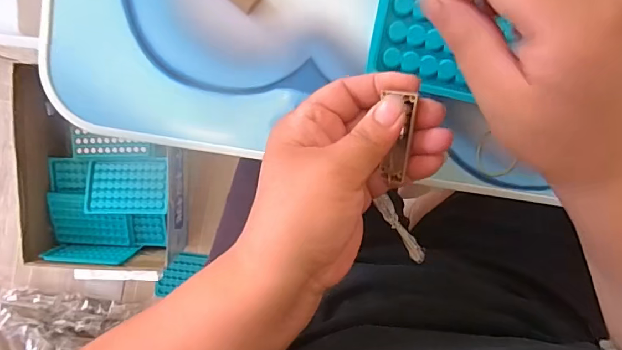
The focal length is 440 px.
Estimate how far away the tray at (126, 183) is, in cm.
72.4
